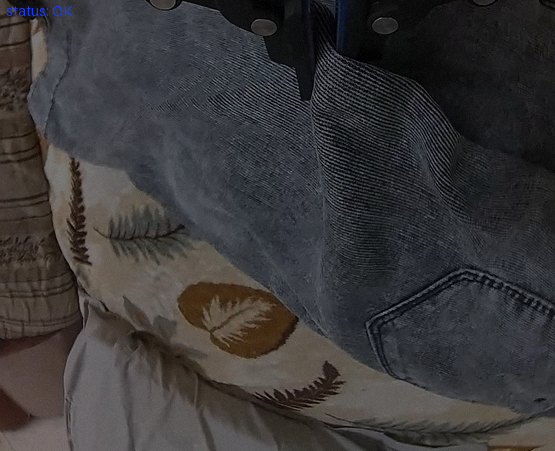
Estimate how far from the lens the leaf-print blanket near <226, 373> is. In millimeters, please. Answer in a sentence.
The leaf-print blanket near <226, 373> sits 369 millimetres from the camera.
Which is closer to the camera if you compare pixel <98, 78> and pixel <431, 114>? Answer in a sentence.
Between pixel <98, 78> and pixel <431, 114>, the one more in the foreground is pixel <431, 114>.
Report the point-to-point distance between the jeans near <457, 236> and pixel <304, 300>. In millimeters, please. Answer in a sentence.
As the crow flies, the jeans near <457, 236> to pixel <304, 300> is 86 millimetres.
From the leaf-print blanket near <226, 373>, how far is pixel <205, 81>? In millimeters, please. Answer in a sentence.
Measured point to point, the leaf-print blanket near <226, 373> and pixel <205, 81> are 337 millimetres apart.
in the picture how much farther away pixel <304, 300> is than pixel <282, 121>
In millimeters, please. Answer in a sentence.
How much farther pixel <304, 300> is than pixel <282, 121> from the camera: 40 millimetres.
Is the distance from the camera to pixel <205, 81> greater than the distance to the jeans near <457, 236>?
Yes
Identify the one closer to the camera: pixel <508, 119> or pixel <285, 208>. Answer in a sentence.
The nearer to the camera, of pixel <508, 119> and pixel <285, 208>, is pixel <508, 119>.
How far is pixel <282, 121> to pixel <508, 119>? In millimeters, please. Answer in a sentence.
The vector from pixel <282, 121> to pixel <508, 119> has a length of 85 millimetres.
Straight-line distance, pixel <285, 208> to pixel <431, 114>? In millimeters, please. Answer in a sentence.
As the crow flies, pixel <285, 208> to pixel <431, 114> is 77 millimetres.
